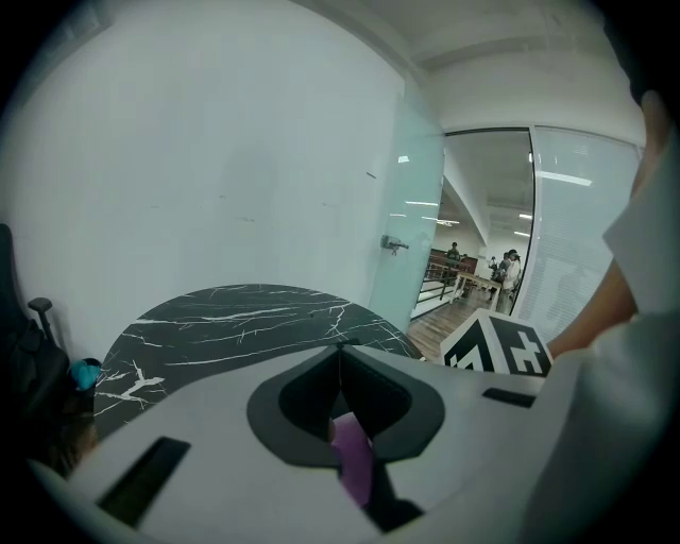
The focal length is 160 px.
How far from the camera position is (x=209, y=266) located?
0.554m

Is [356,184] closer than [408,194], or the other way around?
[356,184]

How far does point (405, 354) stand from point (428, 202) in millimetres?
1355

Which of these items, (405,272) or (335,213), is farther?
(405,272)

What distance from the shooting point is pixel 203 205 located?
489mm

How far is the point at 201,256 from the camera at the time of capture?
52.7cm

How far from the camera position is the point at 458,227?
12.748 feet

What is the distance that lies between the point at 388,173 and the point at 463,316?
121.31 inches

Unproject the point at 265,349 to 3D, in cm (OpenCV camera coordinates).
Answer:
(-17.0, 18.2, 32.6)

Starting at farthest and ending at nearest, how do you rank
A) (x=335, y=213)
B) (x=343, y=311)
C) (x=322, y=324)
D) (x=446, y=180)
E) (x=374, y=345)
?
1. (x=446, y=180)
2. (x=335, y=213)
3. (x=343, y=311)
4. (x=322, y=324)
5. (x=374, y=345)

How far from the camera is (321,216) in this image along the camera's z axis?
0.798m

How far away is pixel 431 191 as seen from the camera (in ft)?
4.124

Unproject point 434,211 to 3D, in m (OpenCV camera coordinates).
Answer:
(0.903, -0.553, 1.350)

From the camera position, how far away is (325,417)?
82 millimetres

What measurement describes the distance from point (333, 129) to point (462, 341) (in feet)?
3.266

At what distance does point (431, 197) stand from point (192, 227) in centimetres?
170.2

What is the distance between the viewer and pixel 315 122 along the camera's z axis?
2.044ft
